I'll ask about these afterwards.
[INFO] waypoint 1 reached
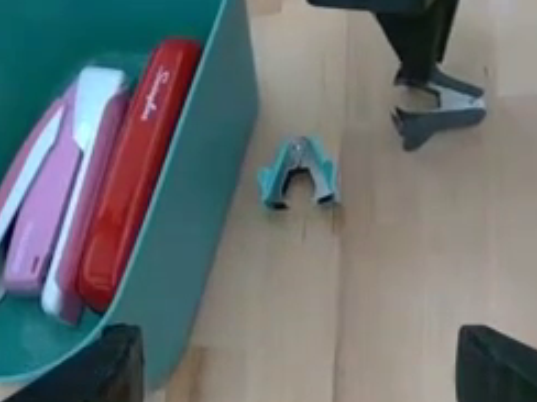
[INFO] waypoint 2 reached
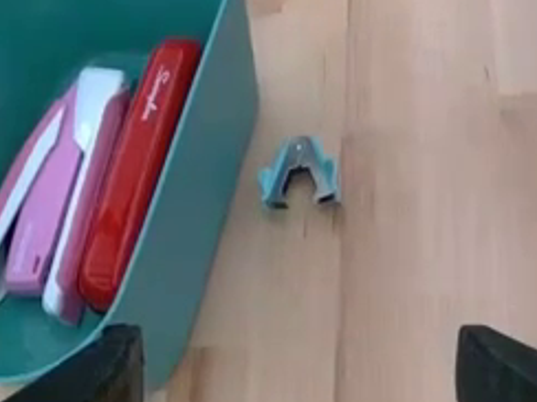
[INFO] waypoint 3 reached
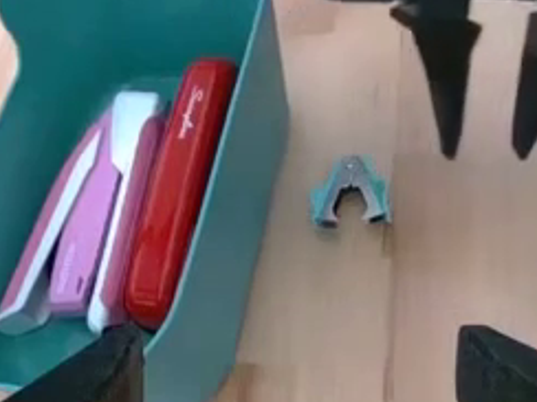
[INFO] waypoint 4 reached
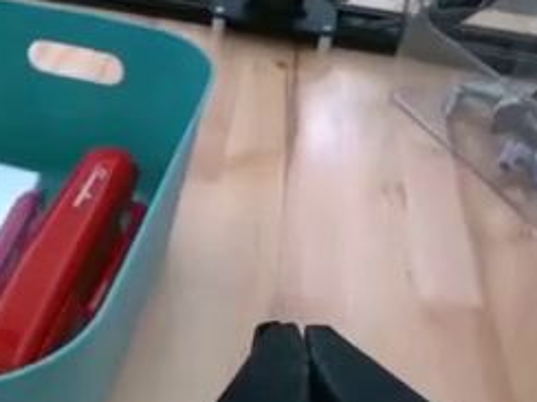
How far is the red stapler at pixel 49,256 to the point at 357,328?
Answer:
About 18.2 centimetres
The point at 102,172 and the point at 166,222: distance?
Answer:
About 5.7 centimetres
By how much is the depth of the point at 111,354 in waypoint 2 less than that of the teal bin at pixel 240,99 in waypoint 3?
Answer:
25.5 centimetres
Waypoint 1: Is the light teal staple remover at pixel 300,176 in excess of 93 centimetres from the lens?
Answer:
No
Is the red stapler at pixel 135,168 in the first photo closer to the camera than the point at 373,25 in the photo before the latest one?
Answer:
Yes
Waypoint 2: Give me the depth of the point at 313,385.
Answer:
About 37.2 centimetres
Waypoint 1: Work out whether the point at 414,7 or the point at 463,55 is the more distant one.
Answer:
The point at 463,55
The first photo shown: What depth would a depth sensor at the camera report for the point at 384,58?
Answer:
About 46.9 centimetres
